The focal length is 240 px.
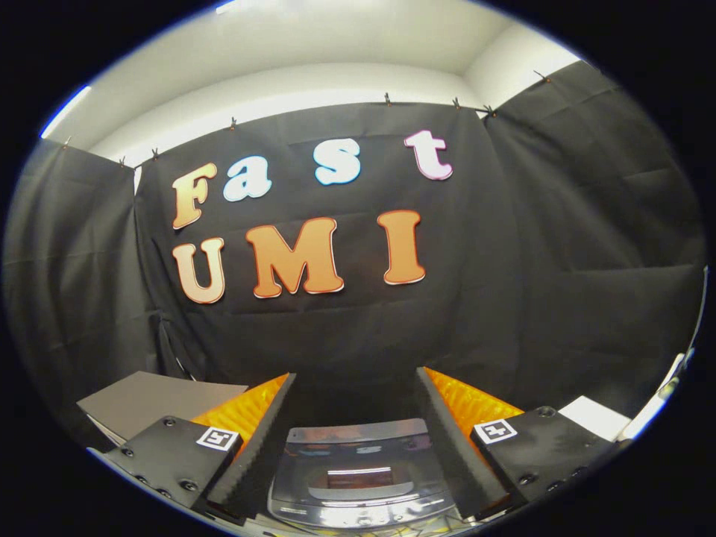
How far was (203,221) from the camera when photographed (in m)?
0.886

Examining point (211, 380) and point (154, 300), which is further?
point (211, 380)

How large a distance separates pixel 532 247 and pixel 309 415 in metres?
1.363

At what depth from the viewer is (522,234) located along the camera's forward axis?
87.0cm

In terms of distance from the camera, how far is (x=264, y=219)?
892 millimetres

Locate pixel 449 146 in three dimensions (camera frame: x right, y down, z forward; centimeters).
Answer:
(41.0, -62.7, 88.6)

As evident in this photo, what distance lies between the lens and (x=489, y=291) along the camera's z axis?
0.896 metres

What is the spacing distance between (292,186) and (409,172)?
477 mm

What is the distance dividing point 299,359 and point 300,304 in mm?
283

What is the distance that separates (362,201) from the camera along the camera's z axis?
2.939 ft

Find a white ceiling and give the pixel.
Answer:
(333, 51)

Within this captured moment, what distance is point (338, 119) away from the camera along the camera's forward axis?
0.897 m

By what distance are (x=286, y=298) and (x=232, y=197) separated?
555 millimetres

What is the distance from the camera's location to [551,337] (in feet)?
2.420

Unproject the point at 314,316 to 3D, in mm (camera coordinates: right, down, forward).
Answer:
(-170, 215, 913)

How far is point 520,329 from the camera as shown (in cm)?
88.3
